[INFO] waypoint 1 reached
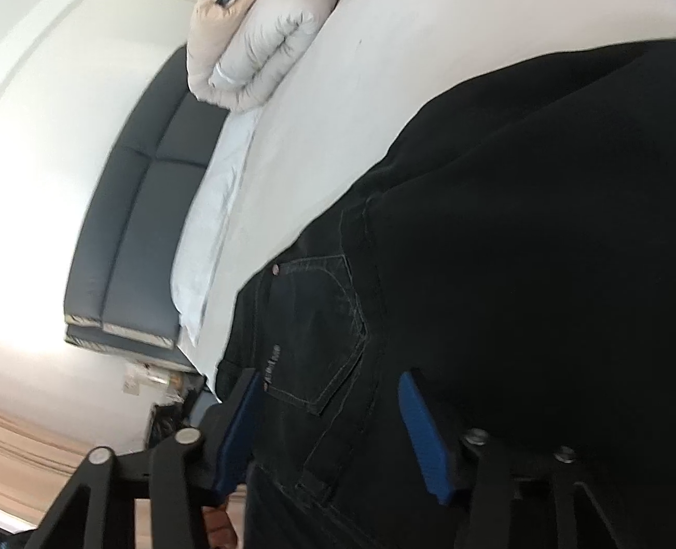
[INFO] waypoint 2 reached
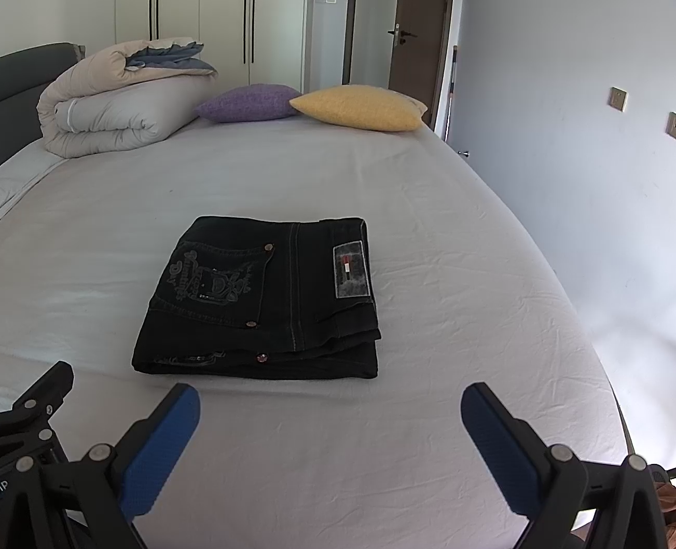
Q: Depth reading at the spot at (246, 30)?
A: 202.6 cm
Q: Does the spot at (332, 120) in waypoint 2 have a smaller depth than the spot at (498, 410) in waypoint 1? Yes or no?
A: No
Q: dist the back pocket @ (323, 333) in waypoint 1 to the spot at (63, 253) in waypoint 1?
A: 186.3 cm
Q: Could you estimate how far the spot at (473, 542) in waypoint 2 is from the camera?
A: 16.1 cm
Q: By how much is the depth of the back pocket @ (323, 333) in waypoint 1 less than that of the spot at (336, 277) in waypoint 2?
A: 12.8 cm
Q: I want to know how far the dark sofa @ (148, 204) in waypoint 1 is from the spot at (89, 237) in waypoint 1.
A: 35.4 cm
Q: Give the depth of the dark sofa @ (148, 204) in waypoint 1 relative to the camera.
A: 140.0 cm
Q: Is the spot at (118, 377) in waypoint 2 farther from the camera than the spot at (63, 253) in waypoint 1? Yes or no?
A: No
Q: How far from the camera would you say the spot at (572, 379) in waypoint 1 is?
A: 8.4 cm
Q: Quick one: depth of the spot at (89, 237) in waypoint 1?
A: 122.1 cm
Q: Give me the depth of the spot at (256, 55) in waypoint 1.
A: 88.1 cm
